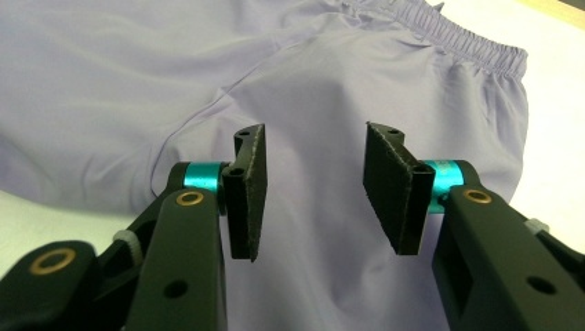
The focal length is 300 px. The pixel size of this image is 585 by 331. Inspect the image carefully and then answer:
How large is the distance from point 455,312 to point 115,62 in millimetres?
219

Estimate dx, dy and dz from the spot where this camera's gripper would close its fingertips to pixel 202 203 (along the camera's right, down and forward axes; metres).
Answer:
(-0.030, 0.002, -0.042)

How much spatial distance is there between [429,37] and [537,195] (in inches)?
5.55

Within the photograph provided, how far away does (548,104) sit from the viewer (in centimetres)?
23.4

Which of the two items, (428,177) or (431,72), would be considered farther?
(431,72)

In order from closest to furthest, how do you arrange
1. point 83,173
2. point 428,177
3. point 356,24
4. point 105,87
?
1. point 428,177
2. point 83,173
3. point 105,87
4. point 356,24

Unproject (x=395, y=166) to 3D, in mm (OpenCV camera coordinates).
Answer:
(30, 0, 86)

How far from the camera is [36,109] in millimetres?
169

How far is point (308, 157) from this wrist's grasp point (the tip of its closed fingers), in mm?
64

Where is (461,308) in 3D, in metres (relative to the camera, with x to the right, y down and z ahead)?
(0.037, 0.032, 0.066)

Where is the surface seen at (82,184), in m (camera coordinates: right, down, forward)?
(-0.110, 0.010, 0.156)

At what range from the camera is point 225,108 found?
7.39 inches

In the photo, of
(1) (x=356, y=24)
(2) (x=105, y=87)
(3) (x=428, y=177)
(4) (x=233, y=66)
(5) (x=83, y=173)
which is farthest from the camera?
(1) (x=356, y=24)

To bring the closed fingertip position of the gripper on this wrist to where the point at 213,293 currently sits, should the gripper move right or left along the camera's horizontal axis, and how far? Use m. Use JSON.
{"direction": "left", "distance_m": 0.022}

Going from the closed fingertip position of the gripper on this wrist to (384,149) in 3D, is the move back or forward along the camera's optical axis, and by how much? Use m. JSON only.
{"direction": "back", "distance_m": 0.019}

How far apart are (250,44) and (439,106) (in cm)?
14.0

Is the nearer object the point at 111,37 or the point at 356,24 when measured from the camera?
the point at 111,37

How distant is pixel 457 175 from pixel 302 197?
0.304 ft

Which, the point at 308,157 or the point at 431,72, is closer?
the point at 308,157

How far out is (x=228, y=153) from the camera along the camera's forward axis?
171mm

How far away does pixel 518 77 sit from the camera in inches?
9.45

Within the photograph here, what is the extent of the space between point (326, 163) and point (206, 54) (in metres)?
0.114

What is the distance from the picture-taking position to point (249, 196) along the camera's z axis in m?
0.078

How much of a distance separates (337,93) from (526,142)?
143 mm

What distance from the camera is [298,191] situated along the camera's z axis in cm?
16.6

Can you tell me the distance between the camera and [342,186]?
0.547 feet

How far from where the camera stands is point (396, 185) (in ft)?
0.279
